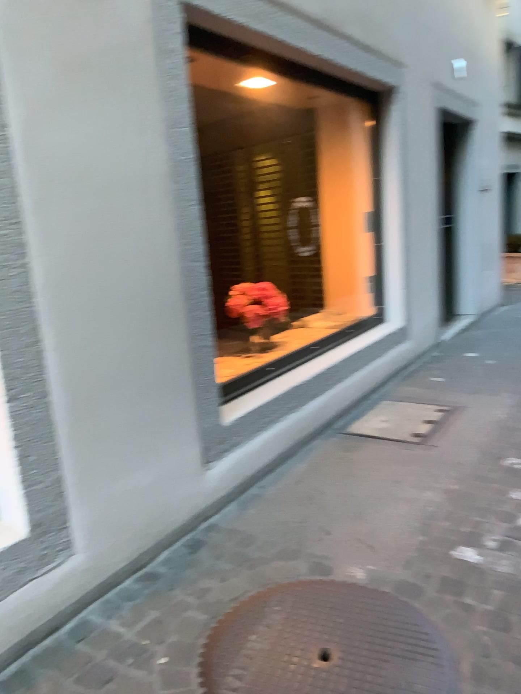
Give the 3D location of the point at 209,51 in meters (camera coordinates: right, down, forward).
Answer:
(-0.23, -1.31, 2.64)

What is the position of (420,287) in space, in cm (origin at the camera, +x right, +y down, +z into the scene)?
(133, -43, 479)

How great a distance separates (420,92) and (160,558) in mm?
3837

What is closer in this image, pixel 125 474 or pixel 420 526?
pixel 125 474

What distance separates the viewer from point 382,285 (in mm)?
4430

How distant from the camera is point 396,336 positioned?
14.3ft

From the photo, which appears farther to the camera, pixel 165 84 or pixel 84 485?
pixel 165 84

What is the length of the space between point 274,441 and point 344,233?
84.8 inches

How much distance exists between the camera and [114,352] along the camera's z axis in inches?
78.0

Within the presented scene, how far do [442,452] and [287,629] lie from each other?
1475mm

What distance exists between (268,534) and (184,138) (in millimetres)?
1586

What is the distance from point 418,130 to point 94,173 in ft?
10.6

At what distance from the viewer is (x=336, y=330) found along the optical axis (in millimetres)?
3852

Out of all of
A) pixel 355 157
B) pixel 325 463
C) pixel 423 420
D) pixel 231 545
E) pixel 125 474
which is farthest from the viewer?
pixel 355 157

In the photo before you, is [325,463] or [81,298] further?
[325,463]

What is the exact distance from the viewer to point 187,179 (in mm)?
2258

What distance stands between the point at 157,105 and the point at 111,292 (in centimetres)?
72

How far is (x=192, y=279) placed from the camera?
2322 millimetres

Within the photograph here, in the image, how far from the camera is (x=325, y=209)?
4.49 metres

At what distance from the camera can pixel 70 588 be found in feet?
6.07

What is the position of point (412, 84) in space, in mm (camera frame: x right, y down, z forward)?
(1120, -1869, 4238)

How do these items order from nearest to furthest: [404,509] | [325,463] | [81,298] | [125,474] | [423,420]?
[81,298] < [125,474] < [404,509] < [325,463] < [423,420]

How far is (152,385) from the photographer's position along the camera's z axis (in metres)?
2.15
